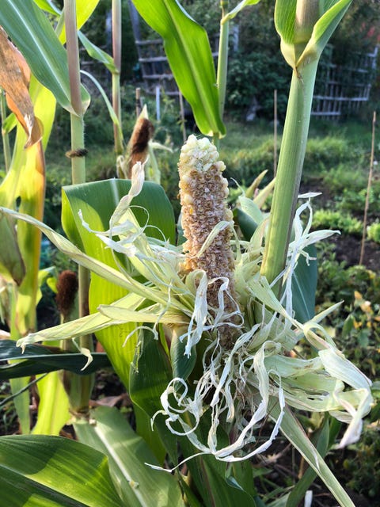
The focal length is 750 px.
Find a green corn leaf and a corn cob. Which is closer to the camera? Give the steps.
Green corn leaf: at (99, 220), depth ≈ 75.1 cm
Corn cob: at (203, 222), depth ≈ 64.2 cm
Comparison: 64.2 < 75.1
Closer: corn cob
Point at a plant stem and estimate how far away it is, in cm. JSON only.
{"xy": [288, 172], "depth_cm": 63.4}
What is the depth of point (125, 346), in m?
0.772
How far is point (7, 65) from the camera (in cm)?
79.2
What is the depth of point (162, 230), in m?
0.766
